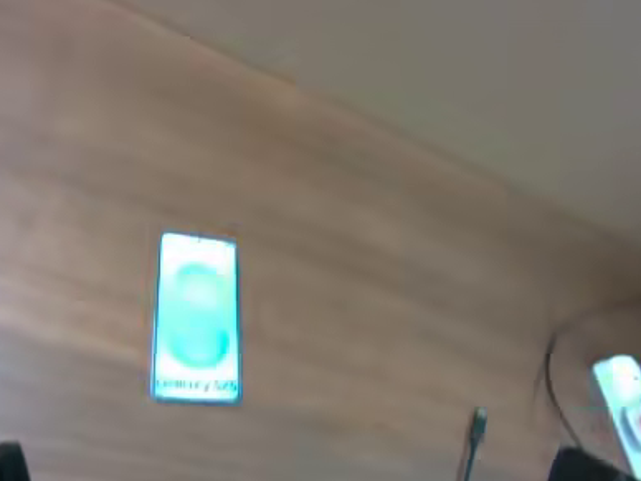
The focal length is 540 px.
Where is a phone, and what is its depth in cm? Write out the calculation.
Position in the image: (194, 377)
Endpoints: (154, 319), (238, 319)
Apparent size = 238 - 154 = 84 px
Actual size ≈ 7.0 cm
Distance = focal length * actual size / apparent size = 540 * 7.0 / 84 = 45.0 cm
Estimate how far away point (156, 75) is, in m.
0.552
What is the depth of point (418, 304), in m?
0.561
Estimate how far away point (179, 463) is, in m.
0.388
